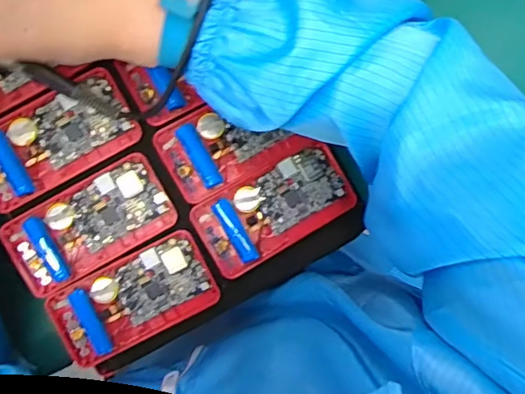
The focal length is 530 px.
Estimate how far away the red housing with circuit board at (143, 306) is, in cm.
40.3
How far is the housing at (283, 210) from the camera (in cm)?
41.1
